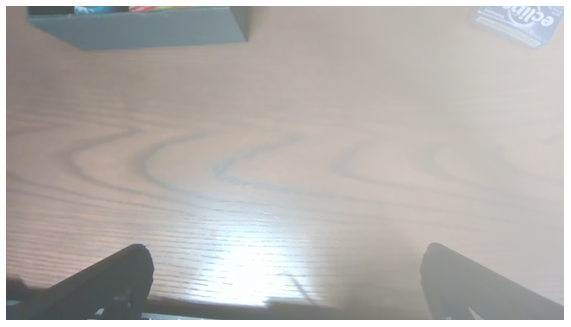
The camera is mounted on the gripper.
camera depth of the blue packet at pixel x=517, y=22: 28.4 cm.
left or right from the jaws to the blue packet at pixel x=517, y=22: Right.
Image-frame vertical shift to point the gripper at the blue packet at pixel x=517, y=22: Up.
